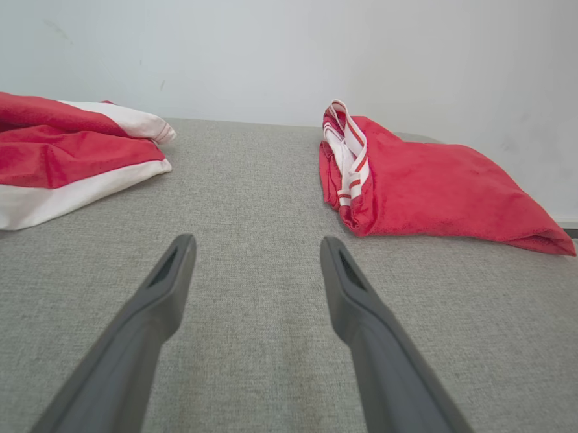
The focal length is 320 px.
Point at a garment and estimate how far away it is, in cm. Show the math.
Location: (405, 187)
Edge pixels: (320, 158), (575, 250)
Size in the image = sqrt((575 - 320)^2 + (250 - 158)^2) = 271 px
Real size: about 22.9 cm
Distance = focal length * real size / size in the image = 320 * 22.9 / 271 = 27.0 cm
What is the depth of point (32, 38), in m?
0.514
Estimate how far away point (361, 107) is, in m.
0.599
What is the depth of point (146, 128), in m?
0.274
